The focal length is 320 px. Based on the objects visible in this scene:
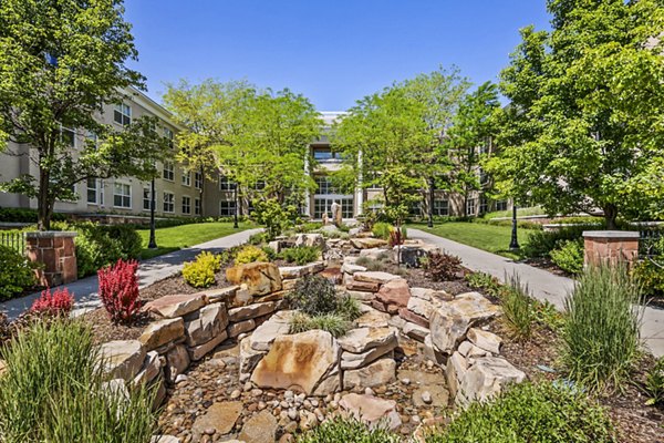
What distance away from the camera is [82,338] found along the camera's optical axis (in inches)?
131

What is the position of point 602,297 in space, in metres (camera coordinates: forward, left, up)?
(3.49, -2.99, -0.84)

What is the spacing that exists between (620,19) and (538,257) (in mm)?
7387

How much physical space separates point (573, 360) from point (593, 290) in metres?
0.82

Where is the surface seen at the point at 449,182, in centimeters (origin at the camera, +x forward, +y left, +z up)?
(3241, -1208, 403)

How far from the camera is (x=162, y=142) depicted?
11.1 meters

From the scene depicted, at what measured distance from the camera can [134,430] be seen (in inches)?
90.8

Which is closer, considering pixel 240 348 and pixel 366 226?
pixel 240 348

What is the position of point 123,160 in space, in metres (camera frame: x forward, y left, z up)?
(10.03, 6.62, 1.95)

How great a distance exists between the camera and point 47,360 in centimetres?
290

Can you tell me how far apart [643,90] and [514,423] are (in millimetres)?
5945

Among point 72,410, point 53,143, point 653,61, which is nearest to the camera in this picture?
point 72,410

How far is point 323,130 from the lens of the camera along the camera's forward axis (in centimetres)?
2884

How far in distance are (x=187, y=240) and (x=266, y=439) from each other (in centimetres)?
1412

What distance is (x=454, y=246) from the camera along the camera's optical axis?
14.5 metres

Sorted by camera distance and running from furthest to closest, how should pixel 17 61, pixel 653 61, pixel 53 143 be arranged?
pixel 53 143 > pixel 17 61 > pixel 653 61

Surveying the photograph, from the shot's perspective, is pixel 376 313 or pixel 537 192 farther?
pixel 537 192

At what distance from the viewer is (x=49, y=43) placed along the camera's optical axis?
872cm

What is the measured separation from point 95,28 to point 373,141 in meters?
18.5

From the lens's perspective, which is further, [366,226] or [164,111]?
[164,111]

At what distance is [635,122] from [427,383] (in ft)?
20.9

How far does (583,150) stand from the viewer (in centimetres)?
808

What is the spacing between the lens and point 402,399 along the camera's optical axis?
14.6 ft
